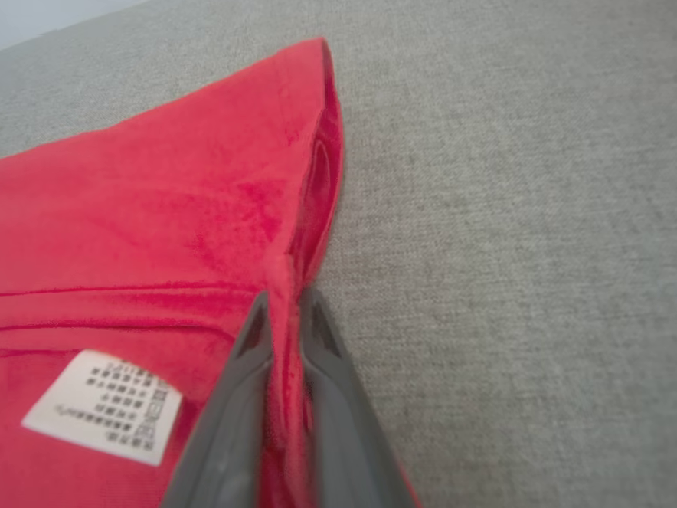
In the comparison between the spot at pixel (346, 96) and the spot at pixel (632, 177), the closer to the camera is the spot at pixel (632, 177).
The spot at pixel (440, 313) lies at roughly 9.6 cm from the camera.
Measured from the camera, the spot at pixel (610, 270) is 9.7 cm away.
